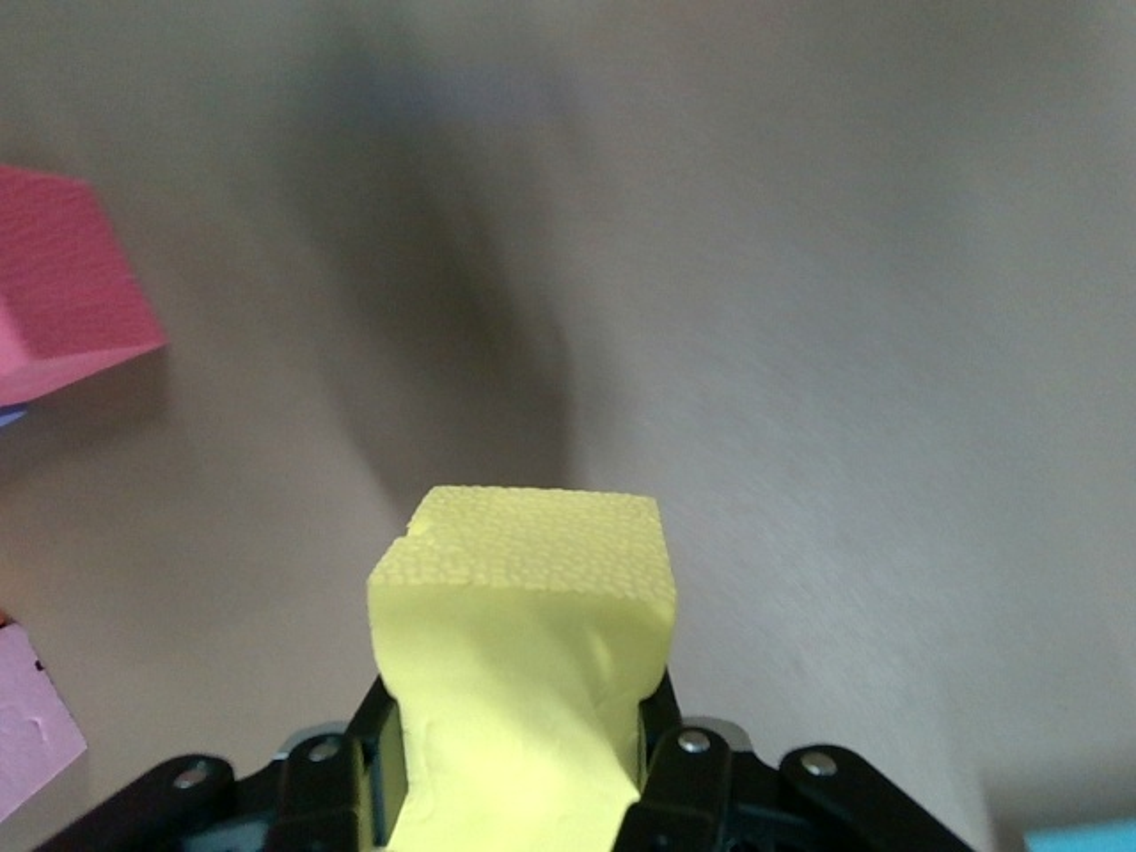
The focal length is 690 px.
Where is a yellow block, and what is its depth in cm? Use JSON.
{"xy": [522, 602], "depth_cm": 12.8}
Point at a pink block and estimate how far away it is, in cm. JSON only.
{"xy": [77, 315], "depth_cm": 20.5}
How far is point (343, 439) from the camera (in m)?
0.247
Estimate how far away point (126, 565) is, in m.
0.261
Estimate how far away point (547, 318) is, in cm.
23.5
